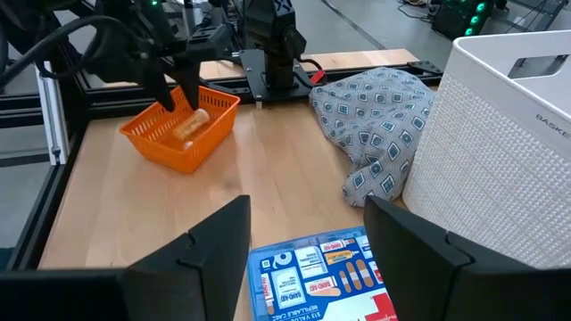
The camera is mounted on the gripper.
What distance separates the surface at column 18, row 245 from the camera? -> 328 millimetres
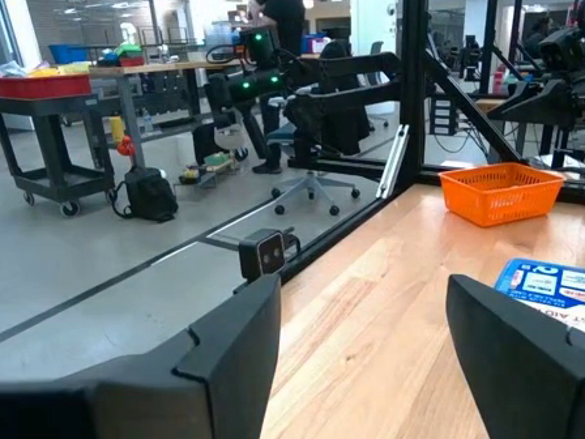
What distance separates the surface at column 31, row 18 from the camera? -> 4528 millimetres
